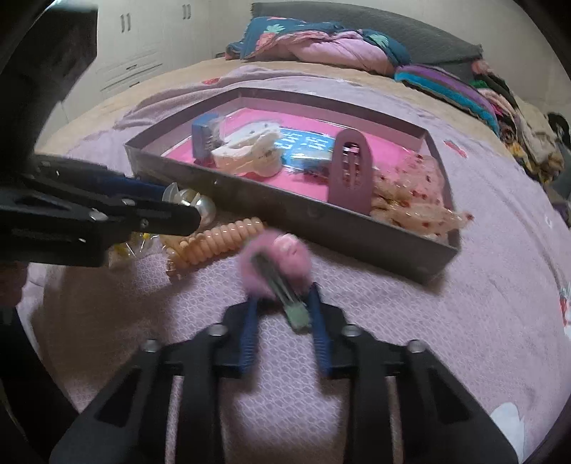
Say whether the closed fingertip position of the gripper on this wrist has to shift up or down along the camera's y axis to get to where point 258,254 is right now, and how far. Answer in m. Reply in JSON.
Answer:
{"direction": "up", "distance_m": 0.026}

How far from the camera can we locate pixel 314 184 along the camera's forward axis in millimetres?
182

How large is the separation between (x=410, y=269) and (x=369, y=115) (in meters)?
0.234

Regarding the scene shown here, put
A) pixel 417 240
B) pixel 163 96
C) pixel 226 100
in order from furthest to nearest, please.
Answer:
pixel 163 96 → pixel 226 100 → pixel 417 240

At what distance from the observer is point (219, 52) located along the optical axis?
195.7 cm

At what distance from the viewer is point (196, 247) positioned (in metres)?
0.129

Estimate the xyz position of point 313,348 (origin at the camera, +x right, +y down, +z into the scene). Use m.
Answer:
(0.015, 0.059, 0.101)

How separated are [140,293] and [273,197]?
105 mm

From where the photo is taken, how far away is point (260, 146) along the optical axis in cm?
17.1

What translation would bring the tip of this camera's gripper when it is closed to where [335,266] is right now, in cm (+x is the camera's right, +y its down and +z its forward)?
(3.1, -1.7, 0.3)

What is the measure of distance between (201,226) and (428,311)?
16.3 centimetres

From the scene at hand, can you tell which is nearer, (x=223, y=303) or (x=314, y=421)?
(x=314, y=421)

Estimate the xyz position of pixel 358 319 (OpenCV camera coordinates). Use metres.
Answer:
(0.042, 0.047, 0.110)

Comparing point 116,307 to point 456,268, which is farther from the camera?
point 456,268

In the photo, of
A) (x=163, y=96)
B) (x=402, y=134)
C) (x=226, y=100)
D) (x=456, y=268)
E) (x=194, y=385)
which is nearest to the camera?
(x=194, y=385)

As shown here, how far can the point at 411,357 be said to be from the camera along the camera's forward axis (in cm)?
6.0

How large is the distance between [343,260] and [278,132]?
13.4cm

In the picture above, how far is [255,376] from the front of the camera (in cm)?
9.1

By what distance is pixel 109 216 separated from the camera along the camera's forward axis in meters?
0.069

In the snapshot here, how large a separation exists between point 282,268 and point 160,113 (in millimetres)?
406

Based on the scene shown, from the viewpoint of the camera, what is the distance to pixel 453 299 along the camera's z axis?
4.47 inches

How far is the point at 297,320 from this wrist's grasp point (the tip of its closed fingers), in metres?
0.025

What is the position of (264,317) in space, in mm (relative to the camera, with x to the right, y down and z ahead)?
(-10, 44, 111)

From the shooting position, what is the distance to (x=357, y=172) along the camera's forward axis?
14.7cm

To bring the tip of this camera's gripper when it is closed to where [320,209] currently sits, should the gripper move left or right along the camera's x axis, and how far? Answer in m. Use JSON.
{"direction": "right", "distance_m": 0.019}

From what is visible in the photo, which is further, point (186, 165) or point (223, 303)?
point (186, 165)

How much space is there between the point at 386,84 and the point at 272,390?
0.998 metres
